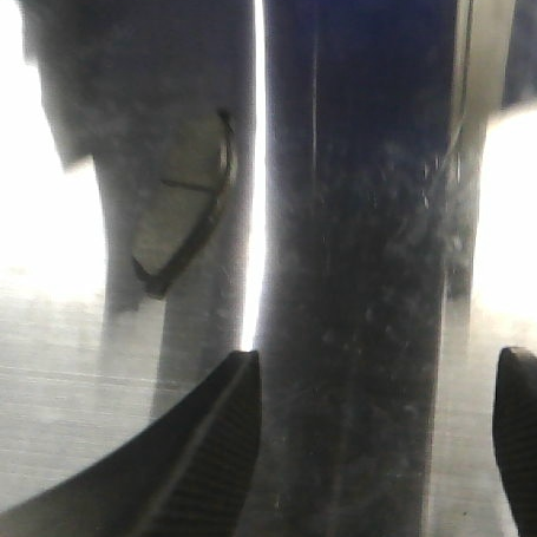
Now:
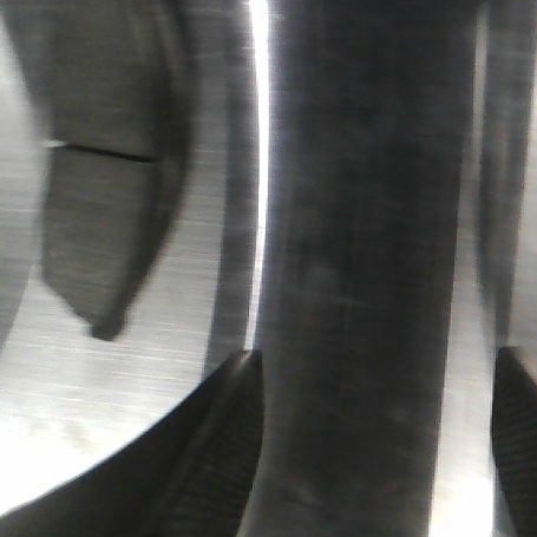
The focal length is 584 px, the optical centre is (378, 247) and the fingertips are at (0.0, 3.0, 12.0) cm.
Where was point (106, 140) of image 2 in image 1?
[191, 180]
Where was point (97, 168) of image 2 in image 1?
[181, 193]
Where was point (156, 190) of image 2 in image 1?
[210, 207]
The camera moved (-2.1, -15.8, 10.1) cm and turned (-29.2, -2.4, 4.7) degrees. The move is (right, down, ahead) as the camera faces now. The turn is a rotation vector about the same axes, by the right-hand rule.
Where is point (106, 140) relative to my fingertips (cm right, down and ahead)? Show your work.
Match in image 1: (191, 180)
Lens distortion: small
With the camera's turn undone = (191, 180) rotated by (29.2, 2.4, -4.7) degrees = (162, -149)
Shift in y = -149 - 140 = -289 px
Pixels from centre = -149 - 247 = -396 px
Depth = (focal length · move down - pixels from centre · move ahead) / shift = (584 · (-15.8) - (-396) · 10.1) / (-289) = (-9227.2 - (-3999.6)) / (-289) = -5227.6 / (-289) = 18.1 cm
Right of the camera = (x - centre x) · depth / focal length = (106 - 378) · 18.1 / 584 = -8.4 cm
Down from the camera = (y - centre y) · depth / focal length = (140 - 247) · 18.1 / 584 = -3.3 cm
Offset = (right, down, depth) - fingertips = (-8.4, -3.3, 18.1) - (0.0, 3.0, 12.0) = (-8.4, -6.3, 6.1) cm
Between the fingers? no
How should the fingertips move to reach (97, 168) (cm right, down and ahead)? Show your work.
Match in image 1: (181, 193)
Lens distortion: small
With the camera's turn undone = (181, 193) rotated by (29.2, 2.4, -4.7) degrees = (154, -129)
Shift in y = -129 - 168 = -297 px
Pixels from centre = -129 - 247 = -376 px
Depth = (focal length · move down - pixels from centre · move ahead) / shift = (584 · (-15.8) - (-376) · 10.1) / (-297) = (-9227.2 - (-3797.6)) / (-297) = -5429.6 / (-297) = 18.3 cm
Right of the camera = (x - centre x) · depth / focal length = (97 - 378) · 18.3 / 584 = -8.8 cm
Down from the camera = (y - centre y) · depth / focal length = (168 - 247) · 18.3 / 584 = -2.5 cm
Offset = (right, down, depth) - fingertips = (-8.8, -2.5, 18.3) - (0.0, 3.0, 12.0) = (-8.8, -5.5, 6.3) cm
Between the fingers? no
